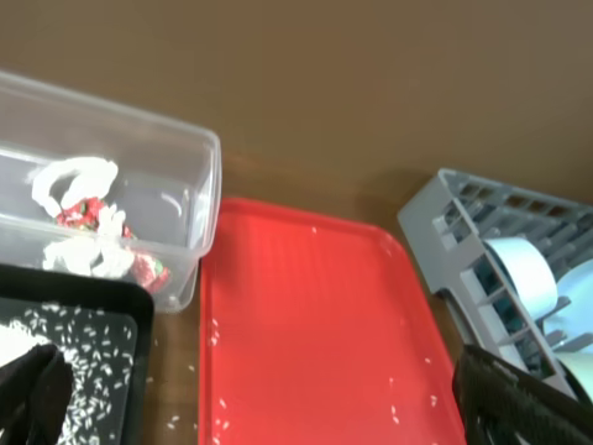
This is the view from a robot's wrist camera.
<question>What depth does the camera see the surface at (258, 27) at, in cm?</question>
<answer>49.3 cm</answer>
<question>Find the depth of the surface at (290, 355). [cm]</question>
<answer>41.7 cm</answer>
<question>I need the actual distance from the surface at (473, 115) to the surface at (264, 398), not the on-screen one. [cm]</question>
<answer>51.4 cm</answer>
